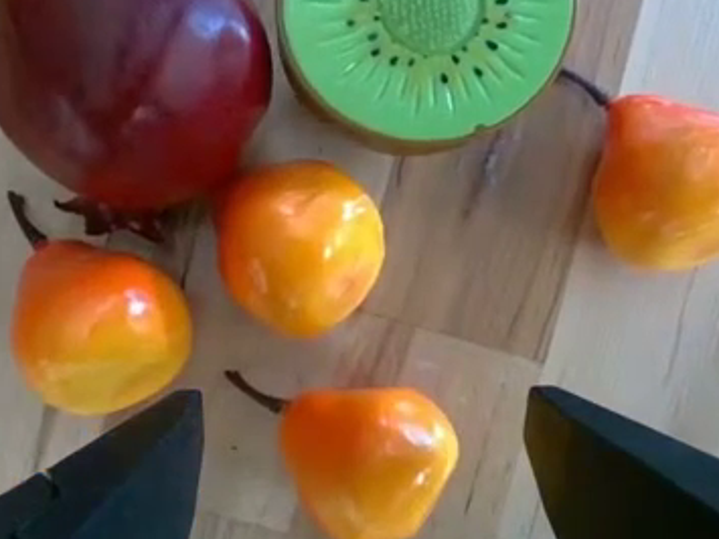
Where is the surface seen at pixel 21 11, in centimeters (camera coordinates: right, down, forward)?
(-5.0, -3.8, 9.5)

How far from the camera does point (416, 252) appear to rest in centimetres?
14.3

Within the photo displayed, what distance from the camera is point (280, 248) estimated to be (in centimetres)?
11.3

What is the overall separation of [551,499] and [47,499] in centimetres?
7.0

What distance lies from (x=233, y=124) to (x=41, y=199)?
2.07 inches

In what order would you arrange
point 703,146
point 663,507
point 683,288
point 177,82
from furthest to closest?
point 683,288 → point 703,146 → point 177,82 → point 663,507

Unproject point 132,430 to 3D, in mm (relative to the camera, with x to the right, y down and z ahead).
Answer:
(-30, 21, 83)

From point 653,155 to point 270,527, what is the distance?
10.7 centimetres

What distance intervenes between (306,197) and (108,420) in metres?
0.065

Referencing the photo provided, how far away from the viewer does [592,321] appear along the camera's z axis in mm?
147

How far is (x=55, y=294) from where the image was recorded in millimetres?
108

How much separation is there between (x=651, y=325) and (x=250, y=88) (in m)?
0.101

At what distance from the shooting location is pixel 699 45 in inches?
6.07

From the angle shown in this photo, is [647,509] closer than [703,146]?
Yes

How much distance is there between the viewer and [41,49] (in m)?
0.094

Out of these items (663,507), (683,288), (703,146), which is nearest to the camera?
(663,507)

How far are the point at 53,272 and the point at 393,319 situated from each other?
0.226 feet

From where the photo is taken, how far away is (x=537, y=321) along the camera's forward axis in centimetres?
14.6

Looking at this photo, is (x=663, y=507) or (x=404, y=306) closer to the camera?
(x=663, y=507)

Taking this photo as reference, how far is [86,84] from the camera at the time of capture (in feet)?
0.311

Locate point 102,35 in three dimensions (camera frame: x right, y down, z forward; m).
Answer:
(-0.038, -0.034, 0.095)

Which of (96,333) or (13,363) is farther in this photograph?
(13,363)

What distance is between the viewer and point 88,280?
109mm
